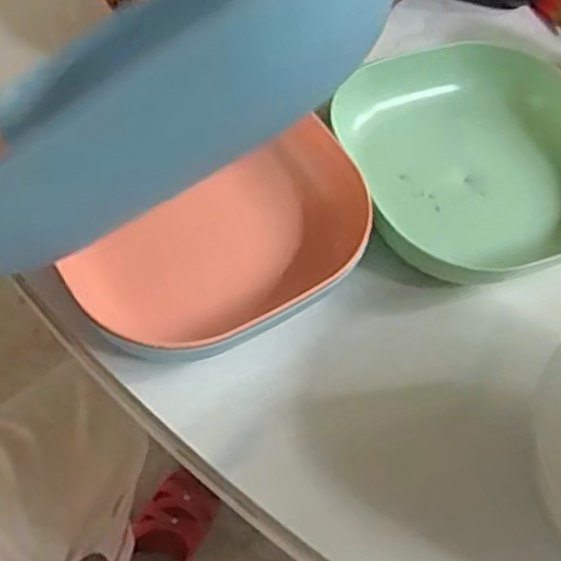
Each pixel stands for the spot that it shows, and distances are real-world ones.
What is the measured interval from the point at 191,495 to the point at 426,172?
0.73 metres

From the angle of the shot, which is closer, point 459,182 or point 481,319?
point 481,319

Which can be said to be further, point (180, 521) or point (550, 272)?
point (180, 521)

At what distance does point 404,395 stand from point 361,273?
6.1 centimetres

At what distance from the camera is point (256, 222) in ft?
1.08

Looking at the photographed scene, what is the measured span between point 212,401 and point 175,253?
0.215ft

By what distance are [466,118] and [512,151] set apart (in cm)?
3.1

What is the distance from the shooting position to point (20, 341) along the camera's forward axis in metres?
1.08

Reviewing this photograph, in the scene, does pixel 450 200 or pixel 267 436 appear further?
pixel 450 200

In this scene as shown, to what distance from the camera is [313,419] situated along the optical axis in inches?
12.00

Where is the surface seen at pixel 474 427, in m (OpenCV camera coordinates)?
(0.083, 0.063, 0.313)

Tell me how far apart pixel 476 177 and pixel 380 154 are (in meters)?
0.05

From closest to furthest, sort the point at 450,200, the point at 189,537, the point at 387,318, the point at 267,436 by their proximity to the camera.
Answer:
the point at 267,436 → the point at 387,318 → the point at 450,200 → the point at 189,537

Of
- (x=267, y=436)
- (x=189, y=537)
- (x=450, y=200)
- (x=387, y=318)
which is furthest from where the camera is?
(x=189, y=537)

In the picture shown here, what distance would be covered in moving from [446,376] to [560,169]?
136mm

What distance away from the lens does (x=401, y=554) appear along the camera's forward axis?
0.28 metres

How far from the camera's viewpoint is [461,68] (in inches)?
15.59

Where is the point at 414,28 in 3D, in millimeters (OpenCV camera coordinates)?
(85, -161, 447)

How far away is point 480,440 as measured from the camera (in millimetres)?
312

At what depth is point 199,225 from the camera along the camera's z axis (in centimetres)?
31.6

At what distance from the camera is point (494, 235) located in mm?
368

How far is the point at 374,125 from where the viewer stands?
0.38 meters

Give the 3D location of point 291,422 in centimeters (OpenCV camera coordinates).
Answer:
(0.4, 5.9, 30.1)
